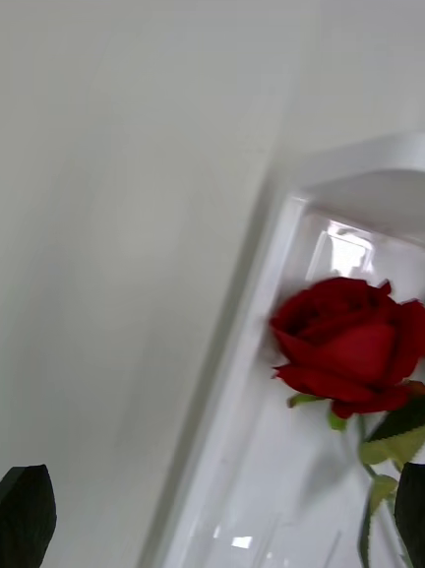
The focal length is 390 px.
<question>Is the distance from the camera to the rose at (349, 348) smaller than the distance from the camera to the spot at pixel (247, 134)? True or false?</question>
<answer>true</answer>
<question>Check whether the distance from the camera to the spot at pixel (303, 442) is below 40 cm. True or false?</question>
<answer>true</answer>
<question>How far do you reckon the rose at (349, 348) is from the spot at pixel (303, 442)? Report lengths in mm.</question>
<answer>108 mm</answer>
